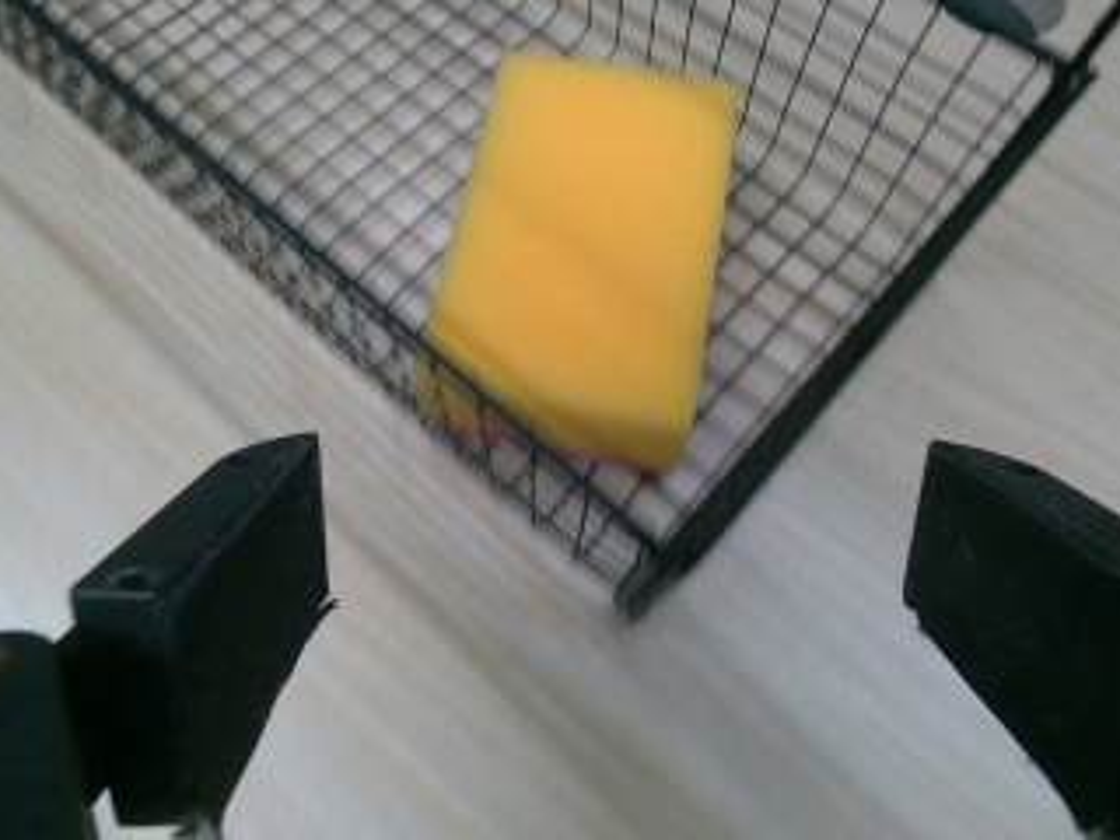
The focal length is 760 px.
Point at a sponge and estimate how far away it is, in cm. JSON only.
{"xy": [582, 250], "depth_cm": 19.4}
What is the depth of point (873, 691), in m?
0.188
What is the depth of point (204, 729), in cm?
6.7
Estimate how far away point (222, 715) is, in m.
0.070
